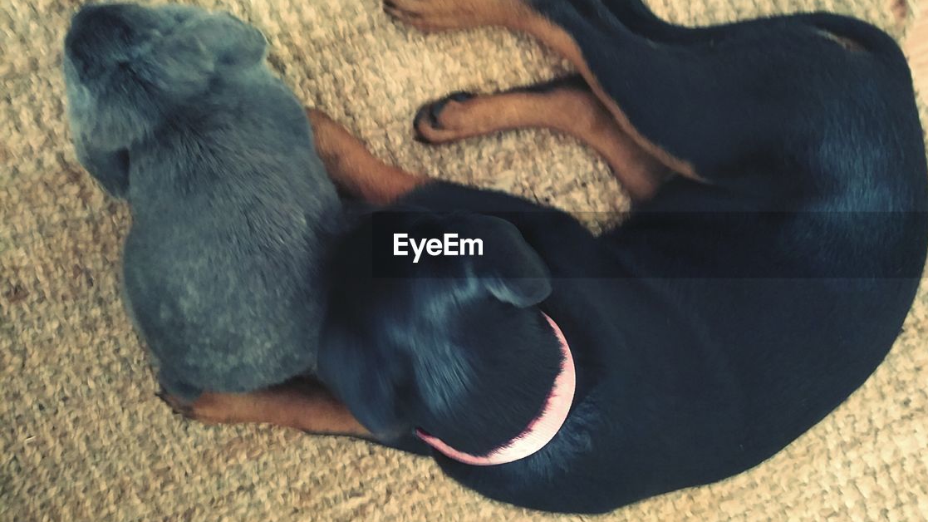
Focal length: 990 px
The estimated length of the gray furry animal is 0.287 m.
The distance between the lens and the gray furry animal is 0.692 m.
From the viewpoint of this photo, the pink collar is 0.713 m away.
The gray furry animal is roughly 0.138 m across.
